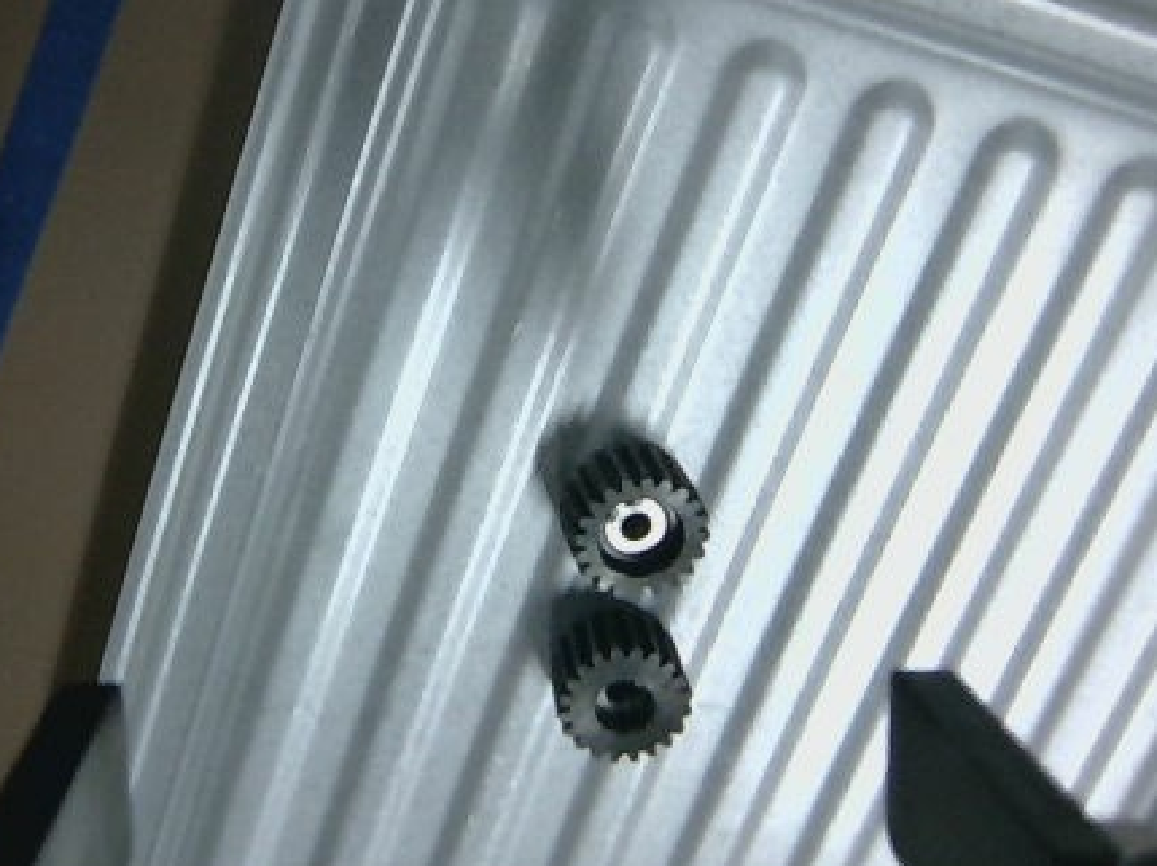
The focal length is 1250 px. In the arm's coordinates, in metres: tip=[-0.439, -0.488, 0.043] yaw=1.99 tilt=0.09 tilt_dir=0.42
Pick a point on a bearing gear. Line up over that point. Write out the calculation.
Bearing gear: at (620, 679)
Spot straight below the gripper: (478, 551)
Gap right in the picture ~ 0.022 m
Gap up in the picture ~ -0.017 m
Picture right, in the arm's axes = (cos(yaw), sin(yaw)) = (cos(1.99), sin(1.99)) = (-0.407, 0.913)
Picture up, in the arm's axes = (-sin(yaw), cos(yaw)) = (-0.913, -0.407)
Move = gap right * picture right + gap up * picture up = 0.022 * (-0.407, 0.913) + (-0.017) * (-0.913, -0.407) = (0.007, 0.027) m
Target = tip + move = (-0.439, -0.488) + (0.007, 0.027) = (-0.432, -0.461) m
Distance to move = sqrt(0.007**2 + 0.027**2) = 0.028 m
Lined up before moving (within 0.02 m)? 0.028 >= 0.02, so no
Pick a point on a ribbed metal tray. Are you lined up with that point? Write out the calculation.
Ribbed metal tray: at (752, 146)
Spot straight below the gripper: (478, 551)
Gap right in the picture ~ 0.042 m
Gap up in the picture ~ 0.067 m
Picture right, in the arm's axes = (cos(yaw), sin(yaw)) = (cos(1.99), sin(1.99)) = (-0.407, 0.913)
Picture up, in the arm's axes = (-sin(yaw), cos(yaw)) = (-0.913, -0.407)
Move = gap right * picture right + gap up * picture up = 0.042 * (-0.407, 0.913) + 0.067 * (-0.913, -0.407) = (-0.078, 0.011) m
Target = tip + move = (-0.439, -0.488) + (-0.078, 0.011) = (-0.517, -0.477) m
Distance to move = sqrt((-0.078)**2 + 0.011**2) = 0.079 m
Lined up (within 0.02 m)? 0.079 >= 0.02, so no
